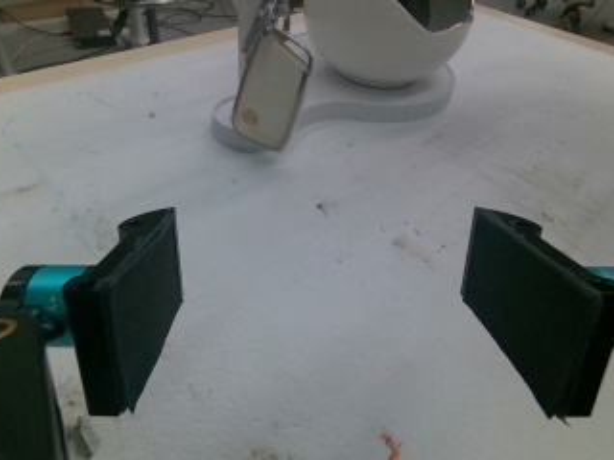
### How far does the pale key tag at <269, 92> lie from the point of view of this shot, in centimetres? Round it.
26 centimetres

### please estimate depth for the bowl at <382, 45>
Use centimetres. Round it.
31 centimetres

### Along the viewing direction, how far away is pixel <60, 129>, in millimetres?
287 millimetres

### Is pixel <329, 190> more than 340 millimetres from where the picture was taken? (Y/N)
N

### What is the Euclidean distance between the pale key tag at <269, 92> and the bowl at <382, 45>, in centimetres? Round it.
10 centimetres

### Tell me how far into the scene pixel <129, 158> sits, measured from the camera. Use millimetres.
271 millimetres

